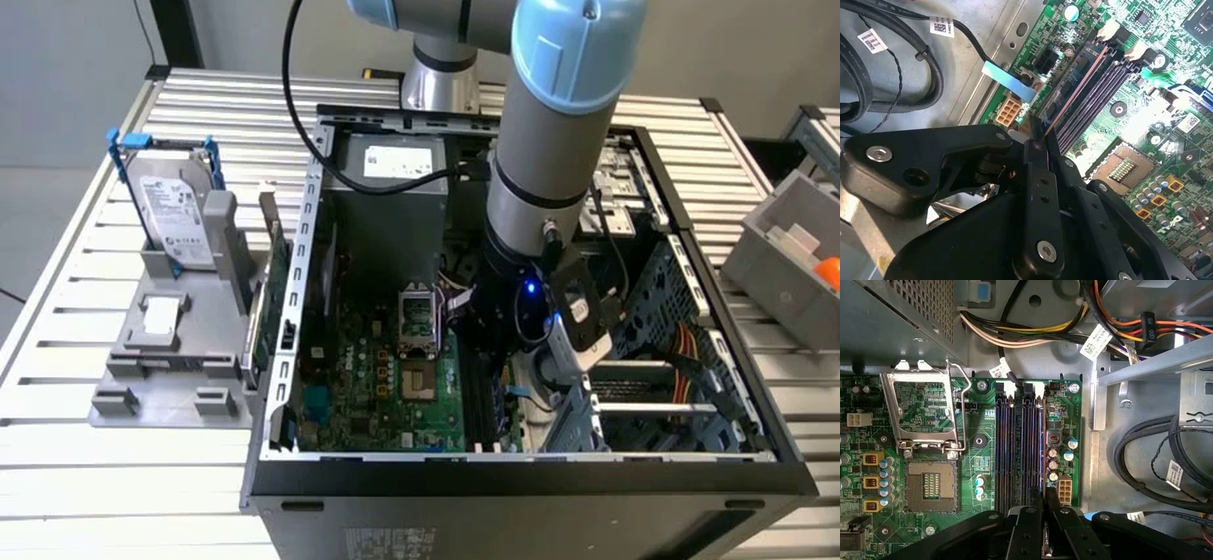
### Could you estimate how much farther the spot at x=874, y=103 is from the camera than the spot at x=1087, y=19? Reply in plain English.
Relative to the spot at x=1087, y=19, the spot at x=874, y=103 is further back by 25 millimetres.

### In the actual world, the spot at x=1027, y=3 is how far from the thin ram stick at x=1070, y=93? Reply in plain English.
The distance from the spot at x=1027, y=3 to the thin ram stick at x=1070, y=93 is 63 millimetres.

### Can you tell me whether the spot at x=929, y=130 or the spot at x=1027, y=3 is closer to the camera? Reply in plain English.
Of the two, the spot at x=929, y=130 and the spot at x=1027, y=3, the one nearest the camera is the spot at x=929, y=130.

### Which lies at a shorter distance from the camera: the thin ram stick at x=1070, y=93 or the spot at x=868, y=178? Reply in plain English.
In the comparison between the thin ram stick at x=1070, y=93 and the spot at x=868, y=178, the closer to the camera is the spot at x=868, y=178.

### Calculate the distance from the spot at x=868, y=178 to the spot at x=1087, y=19. Reply in plain English.
A straight line from the spot at x=868, y=178 to the spot at x=1087, y=19 would be 139 millimetres long.

### Determine the distance from the spot at x=929, y=130 to the spot at x=874, y=103. Reply in plain English.
The spot at x=874, y=103 lies at a distance from the spot at x=929, y=130 of about 108 millimetres.

### please estimate depth for the spot at x=1171, y=11
Reply in plain English.
The spot at x=1171, y=11 has a depth from the camera of 144 millimetres.

### Let me know the depth of the spot at x=1014, y=77. Reply in plain English.
The z-distance from the camera to the spot at x=1014, y=77 is 159 millimetres.

